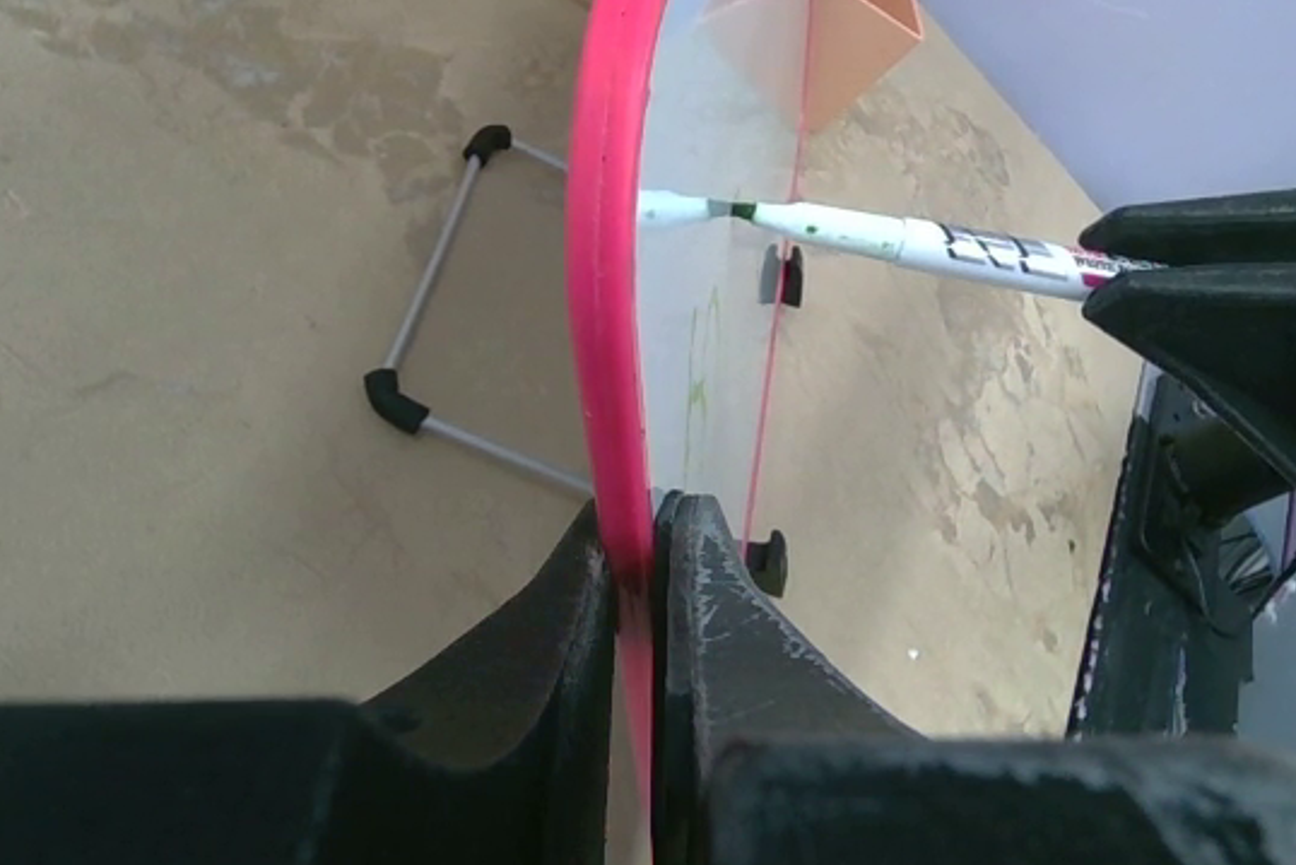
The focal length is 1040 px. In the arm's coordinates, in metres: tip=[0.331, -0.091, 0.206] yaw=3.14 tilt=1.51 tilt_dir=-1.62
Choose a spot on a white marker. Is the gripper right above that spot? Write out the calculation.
White marker: at (950, 251)
Spot straight below the gripper: (263, 810)
Gap right in the picture ≈ 0.055 m
Gap up in the picture ≈ 0.070 m
Picture right, in the arm's axes = (cos(yaw), sin(yaw)) = (cos(3.14), sin(3.14)) = (-1.000, 0.002)
Picture up, in the arm's axes = (-sin(yaw), cos(yaw)) = (-0.002, -1.000)
Move = gap right × picture right + gap up × picture up = 0.055 × (-1.000, 0.002) + 0.070 × (-0.002, -1.000) = (-0.055, -0.070) m
Goal = tip + move = (0.331, -0.091) + (-0.055, -0.070) = (0.276, -0.161) m
Distance to move = √((-0.055)² + (-0.070)²) = 0.089 m
Lined up (within 0.02 m)? 0.089 ≥ 0.02, so no
